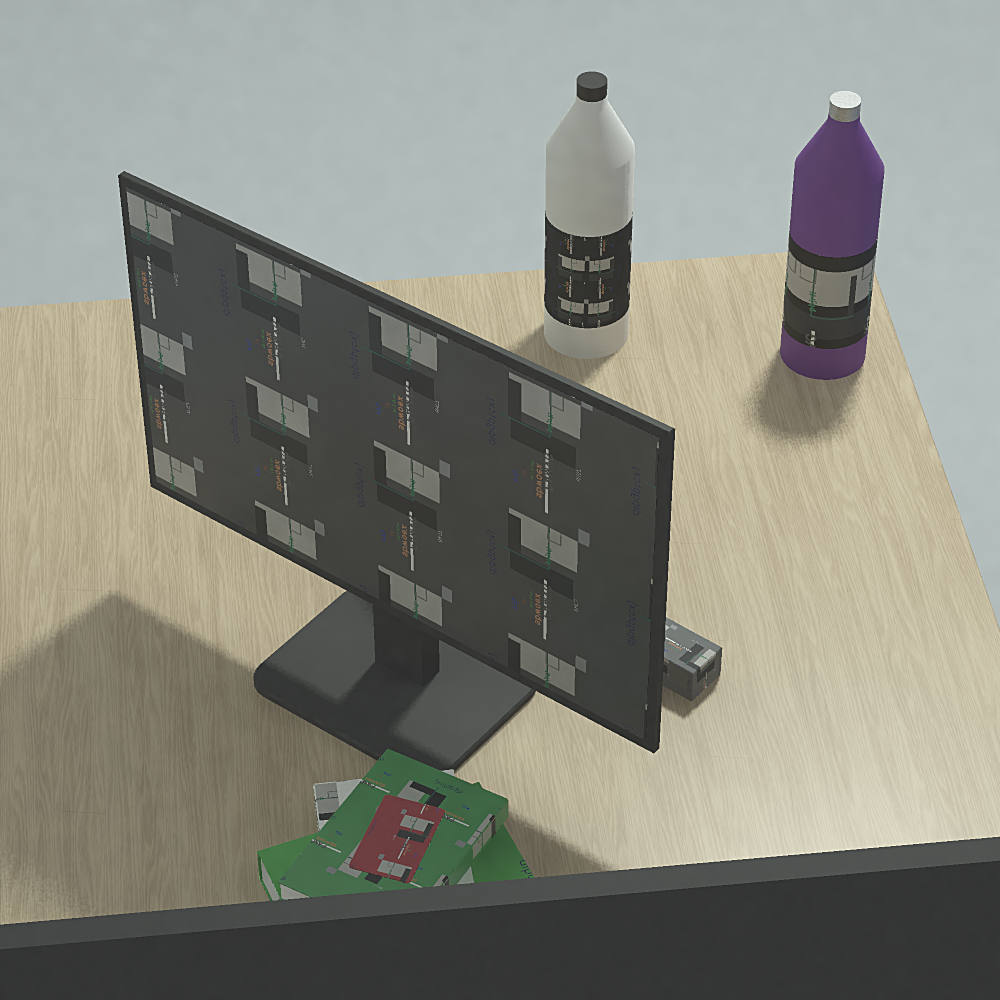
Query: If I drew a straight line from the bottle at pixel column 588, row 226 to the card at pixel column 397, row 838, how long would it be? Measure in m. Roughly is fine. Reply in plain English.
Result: Measured in 3D, the distance from the bottle at pixel column 588, row 226 to the card at pixel column 397, row 838 is 0.8 meters.
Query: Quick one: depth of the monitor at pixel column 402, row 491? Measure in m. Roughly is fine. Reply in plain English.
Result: The monitor at pixel column 402, row 491 sits 2.5 meters from the camera.
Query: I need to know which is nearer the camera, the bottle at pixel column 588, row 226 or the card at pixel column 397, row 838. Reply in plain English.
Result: Between the bottle at pixel column 588, row 226 and the card at pixel column 397, row 838, the one that comes first in depth is the card.
